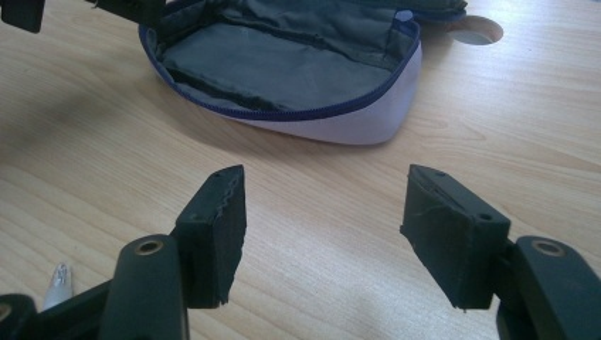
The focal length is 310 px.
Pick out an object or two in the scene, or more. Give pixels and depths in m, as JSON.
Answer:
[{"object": "case", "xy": [284, 71], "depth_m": 0.250}]

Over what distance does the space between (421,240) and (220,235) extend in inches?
2.33

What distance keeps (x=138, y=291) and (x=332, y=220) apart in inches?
5.24

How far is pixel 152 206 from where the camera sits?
19.4cm

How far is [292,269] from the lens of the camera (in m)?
0.164

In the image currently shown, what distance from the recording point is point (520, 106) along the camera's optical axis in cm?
22.1

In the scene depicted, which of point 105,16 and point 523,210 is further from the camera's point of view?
point 105,16

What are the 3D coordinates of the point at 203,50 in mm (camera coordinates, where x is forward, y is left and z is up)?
(271, 85, 107)

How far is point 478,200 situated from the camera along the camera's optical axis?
7.8 centimetres

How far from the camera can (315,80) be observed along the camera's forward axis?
240 millimetres

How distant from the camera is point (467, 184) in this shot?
186mm

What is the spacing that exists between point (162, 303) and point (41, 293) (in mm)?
168

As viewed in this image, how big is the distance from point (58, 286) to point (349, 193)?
0.165 metres

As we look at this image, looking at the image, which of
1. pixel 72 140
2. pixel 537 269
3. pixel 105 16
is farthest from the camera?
pixel 105 16

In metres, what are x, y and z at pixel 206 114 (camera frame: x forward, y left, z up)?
(0.239, 0.072, 0.044)

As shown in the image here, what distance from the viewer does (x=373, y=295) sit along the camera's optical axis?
154mm

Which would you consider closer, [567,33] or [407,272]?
[407,272]

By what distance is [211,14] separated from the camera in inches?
11.56
